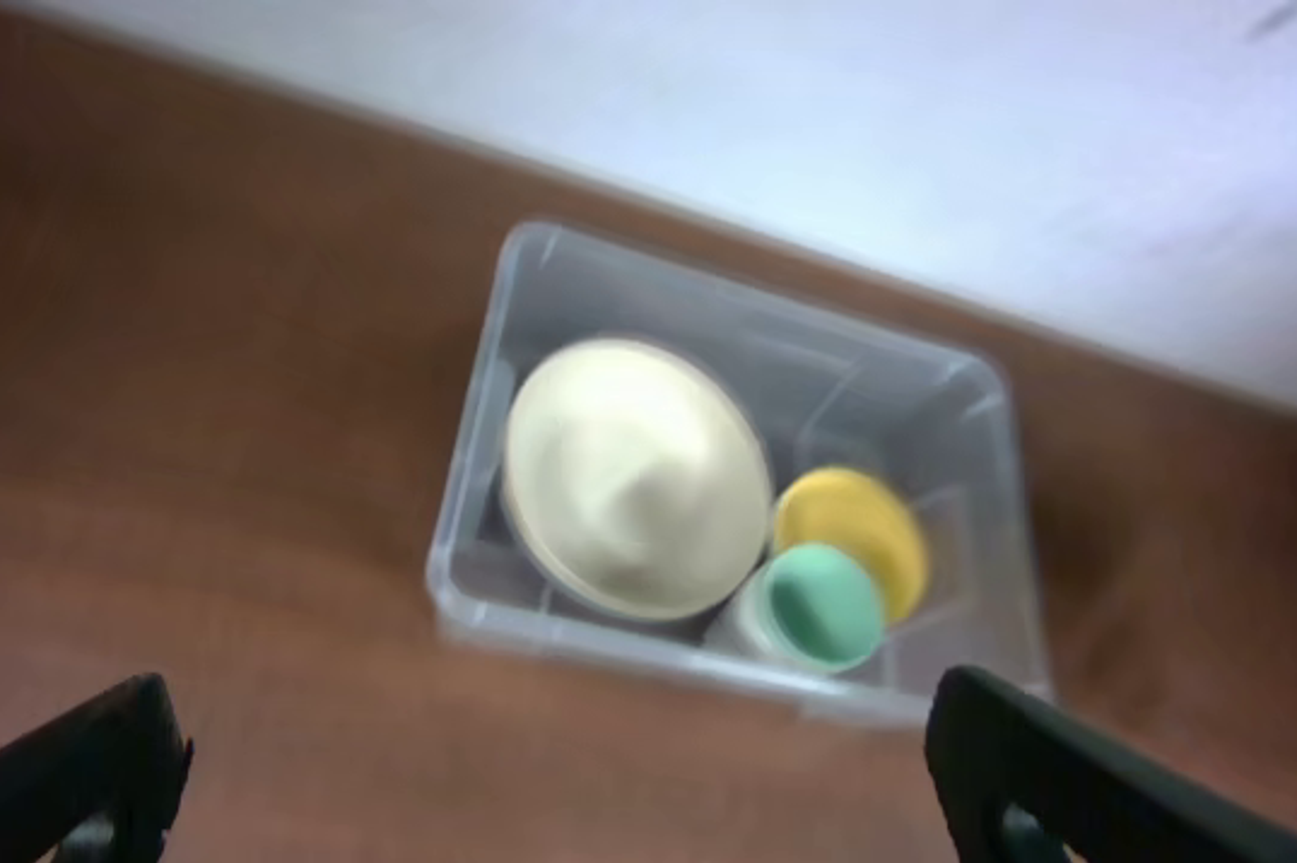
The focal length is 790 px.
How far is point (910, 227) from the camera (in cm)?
76.2
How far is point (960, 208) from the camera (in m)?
0.73
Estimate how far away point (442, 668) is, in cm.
51.8
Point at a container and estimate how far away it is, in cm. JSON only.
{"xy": [869, 398], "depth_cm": 64.2}
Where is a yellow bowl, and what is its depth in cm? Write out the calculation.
Position in the image: (842, 509)
Opposite edges: (786, 492), (926, 577)
Apparent size = sqrt((926 - 786)^2 + (577 - 492)^2) = 164 px
Actual size ≈ 11.8 cm
Depth = focal length * actual size / apparent size = 790 * 11.8 / 164 = 56.8 cm
